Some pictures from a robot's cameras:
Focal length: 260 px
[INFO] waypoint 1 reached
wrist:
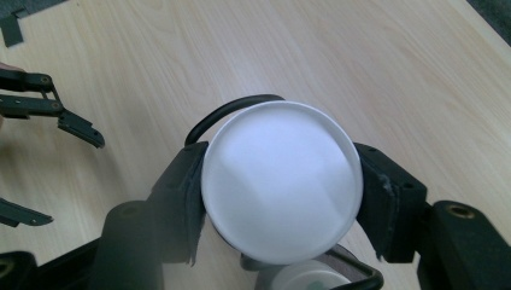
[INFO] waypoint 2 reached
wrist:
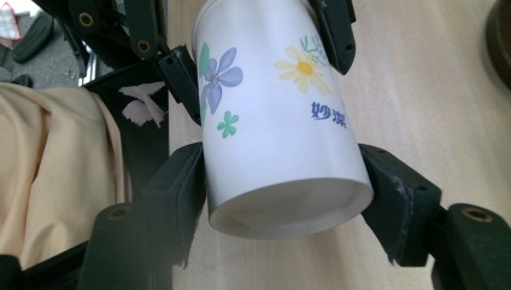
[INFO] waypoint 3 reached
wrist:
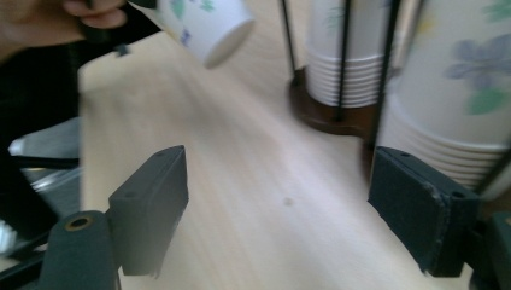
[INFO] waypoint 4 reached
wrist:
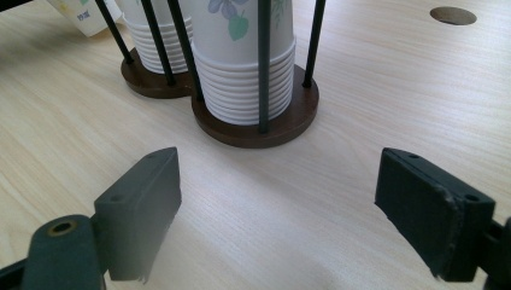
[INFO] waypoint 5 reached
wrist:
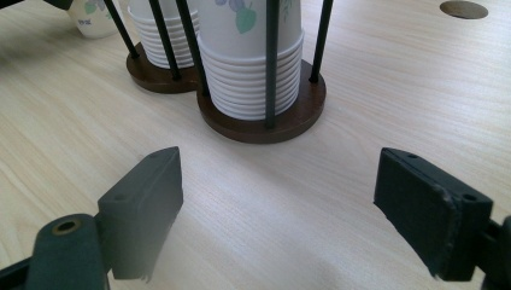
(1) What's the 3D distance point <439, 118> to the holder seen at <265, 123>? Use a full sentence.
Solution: The actual distance between point <439, 118> and the holder seen at <265, 123> is close to 13.7 cm.
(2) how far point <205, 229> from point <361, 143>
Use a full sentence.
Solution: Point <205, 229> and point <361, 143> are 12.5 cm apart.
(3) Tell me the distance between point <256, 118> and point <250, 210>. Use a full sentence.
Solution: The distance from point <256, 118> to point <250, 210> is 6.7 cm.
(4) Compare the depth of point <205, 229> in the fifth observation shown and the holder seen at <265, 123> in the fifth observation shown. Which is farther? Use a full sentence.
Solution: As for point <205, 229> in the fifth observation shown and the holder seen at <265, 123> in the fifth observation shown, the farther away is the holder seen at <265, 123> in the fifth observation shown.
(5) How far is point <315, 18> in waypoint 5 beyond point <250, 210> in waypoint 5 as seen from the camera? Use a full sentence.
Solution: Behind point <250, 210> in waypoint 5, at a greater camera distance, sits point <315, 18> in waypoint 5, by 15.2 cm.
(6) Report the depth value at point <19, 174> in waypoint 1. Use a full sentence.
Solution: In camera coordinates, point <19, 174> in waypoint 1 has a depth of 27.5 cm.
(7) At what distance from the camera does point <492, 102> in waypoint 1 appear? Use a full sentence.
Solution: Seen from the camera, point <492, 102> in waypoint 1 lies at a depth of 28.9 cm.
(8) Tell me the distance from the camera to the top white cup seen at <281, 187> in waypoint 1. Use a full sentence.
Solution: The depth of the top white cup seen at <281, 187> in waypoint 1 is 8.3 cm.
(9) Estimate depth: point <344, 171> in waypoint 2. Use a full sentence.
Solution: The range from the camera to point <344, 171> in waypoint 2 is 6.4 cm.
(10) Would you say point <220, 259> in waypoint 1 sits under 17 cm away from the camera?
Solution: nope
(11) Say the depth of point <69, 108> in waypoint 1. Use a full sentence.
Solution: Judging by eye, point <69, 108> in waypoint 1 is 29.5 cm from the camera.
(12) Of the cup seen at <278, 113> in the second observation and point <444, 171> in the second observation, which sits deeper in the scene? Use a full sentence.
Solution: Seen from the camera, of the cup seen at <278, 113> in the second observation and point <444, 171> in the second observation the further one is point <444, 171> in the second observation.
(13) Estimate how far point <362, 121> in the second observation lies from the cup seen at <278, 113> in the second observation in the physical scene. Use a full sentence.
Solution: Going straight from the cup seen at <278, 113> in the second observation to point <362, 121> in the second observation covers 11.1 cm.
